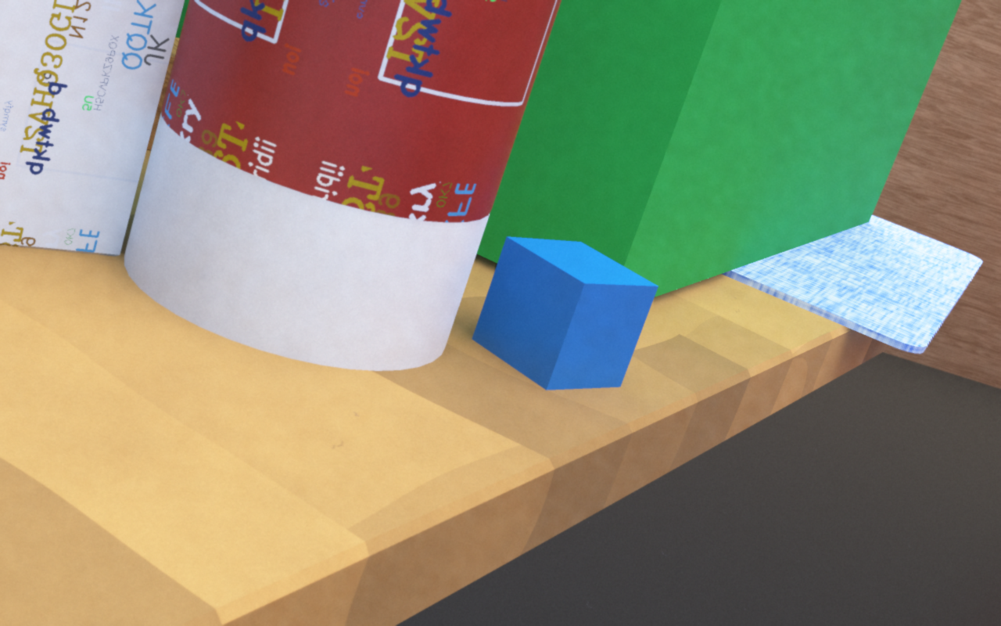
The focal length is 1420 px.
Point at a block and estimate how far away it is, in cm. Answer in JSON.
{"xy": [563, 314], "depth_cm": 37.2}
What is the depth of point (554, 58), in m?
0.45
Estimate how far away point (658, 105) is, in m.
0.44
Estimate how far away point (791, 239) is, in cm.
64.6
